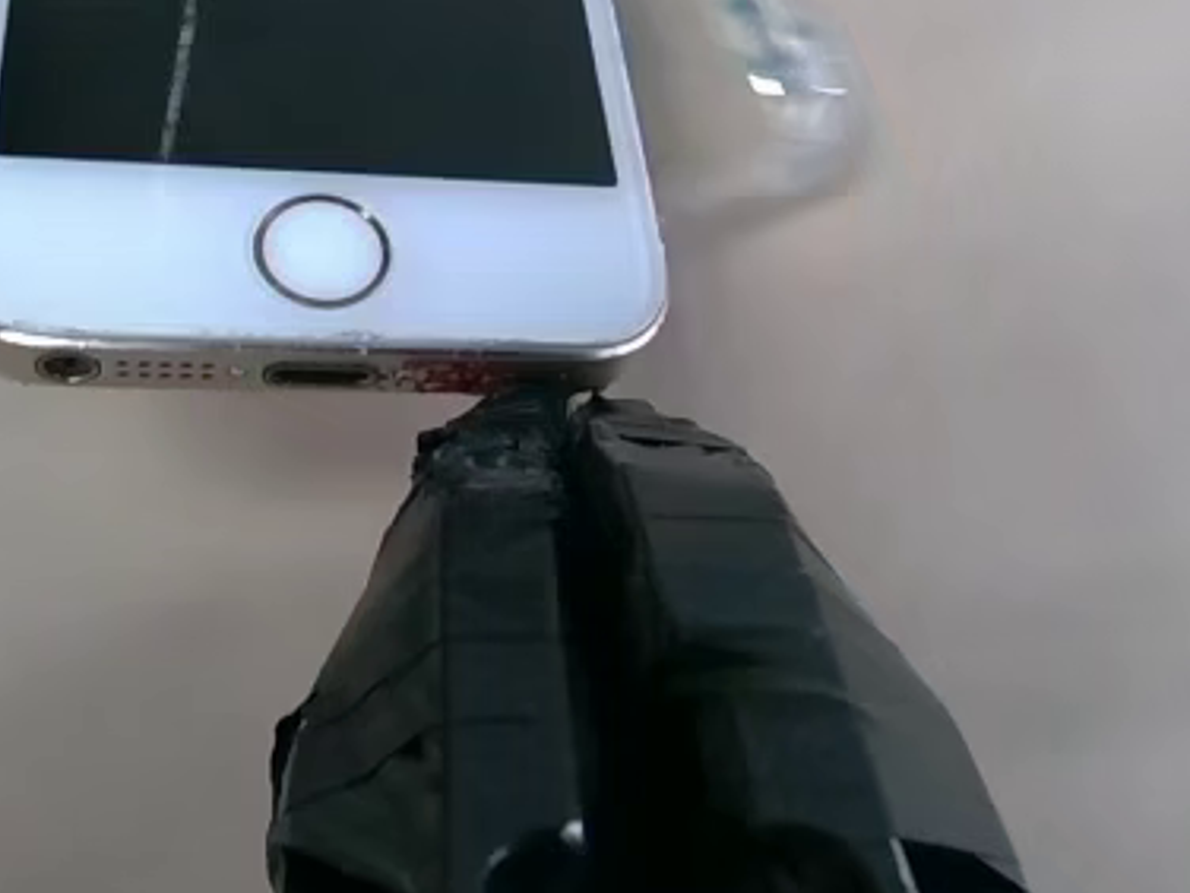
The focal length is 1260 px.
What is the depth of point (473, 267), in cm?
10.0
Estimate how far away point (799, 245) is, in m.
0.13
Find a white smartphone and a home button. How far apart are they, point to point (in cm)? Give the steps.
White smartphone: pixel (299, 128), depth ≈ 10.2 cm
Home button: pixel (321, 245), depth ≈ 9.9 cm
Difference in the image plane ≈ 1.0 cm
Depth difference = 10.2 - 9.9 = 0.3 cm
Total distance = sqrt(difference in the image plane^2 + depth difference^2) = sqrt(1.0^2 + 0.3^2) = 1.0 cm
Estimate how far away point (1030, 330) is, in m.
0.13
